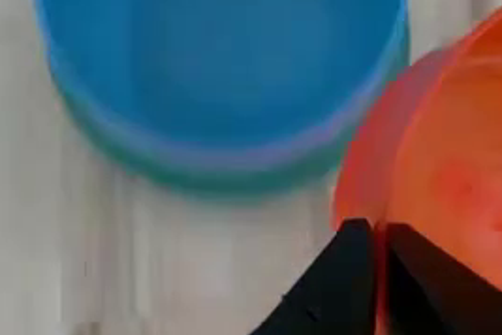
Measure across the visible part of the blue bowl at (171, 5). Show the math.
Real size ≈ 16.2 cm
Edges: (38, 5), (405, 5)
Apparent size = 405 - 38 = 367 px
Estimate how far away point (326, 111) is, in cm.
27.5
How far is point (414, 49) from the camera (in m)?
0.372
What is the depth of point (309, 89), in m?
0.310
